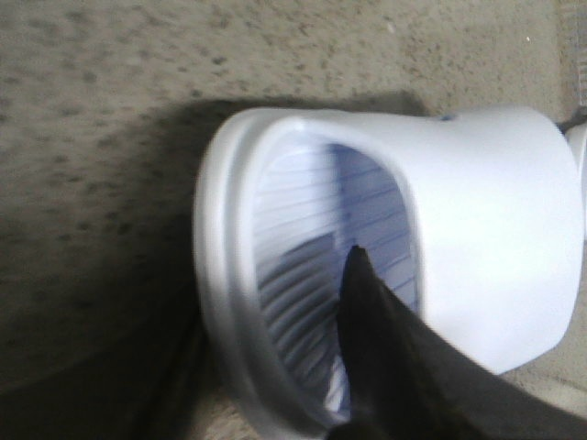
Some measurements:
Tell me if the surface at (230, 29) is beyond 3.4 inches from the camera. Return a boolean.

True

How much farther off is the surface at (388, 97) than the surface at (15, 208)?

3.6 inches.

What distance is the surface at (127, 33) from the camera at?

4.4 inches.

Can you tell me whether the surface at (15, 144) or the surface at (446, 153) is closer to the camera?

The surface at (15, 144).

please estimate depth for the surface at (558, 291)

6.1 inches.

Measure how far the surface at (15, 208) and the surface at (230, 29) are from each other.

3.0 inches.

